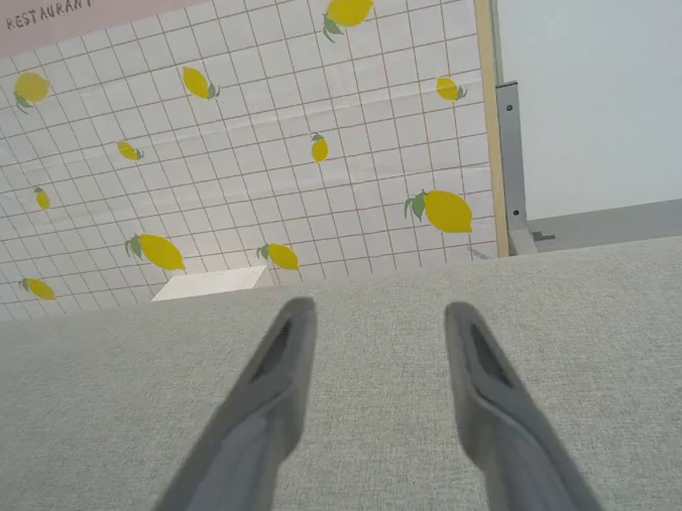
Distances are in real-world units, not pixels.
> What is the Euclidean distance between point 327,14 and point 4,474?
28.7 inches
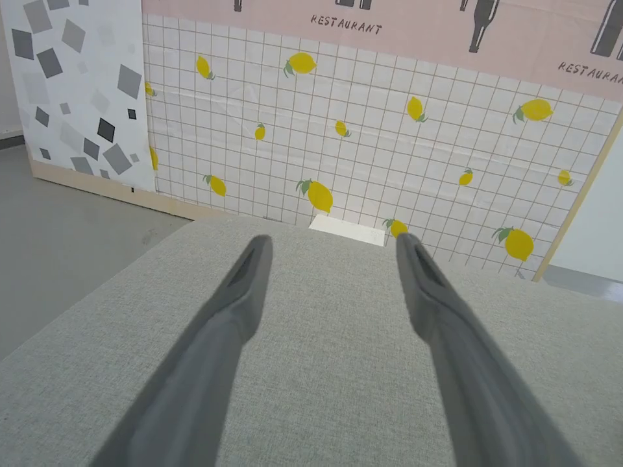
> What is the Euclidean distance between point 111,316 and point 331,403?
8.3 inches
